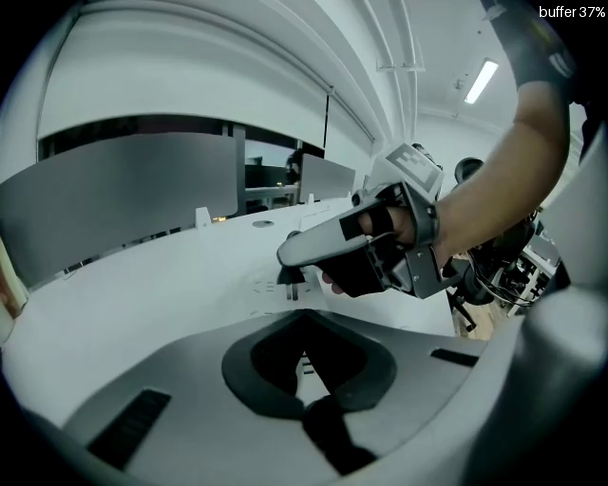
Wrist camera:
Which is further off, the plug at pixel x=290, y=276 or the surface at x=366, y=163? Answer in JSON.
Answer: {"result": "surface at x=366, y=163"}
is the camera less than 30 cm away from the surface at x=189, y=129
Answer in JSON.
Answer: {"result": false}
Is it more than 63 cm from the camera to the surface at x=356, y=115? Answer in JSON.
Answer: {"result": true}
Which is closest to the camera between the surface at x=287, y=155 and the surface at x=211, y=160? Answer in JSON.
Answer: {"result": "surface at x=211, y=160"}
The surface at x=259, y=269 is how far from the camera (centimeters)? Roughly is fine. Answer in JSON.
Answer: {"result_cm": 23}
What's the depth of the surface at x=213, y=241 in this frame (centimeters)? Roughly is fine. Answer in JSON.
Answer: {"result_cm": 30}
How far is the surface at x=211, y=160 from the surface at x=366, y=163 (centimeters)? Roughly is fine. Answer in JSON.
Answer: {"result_cm": 266}
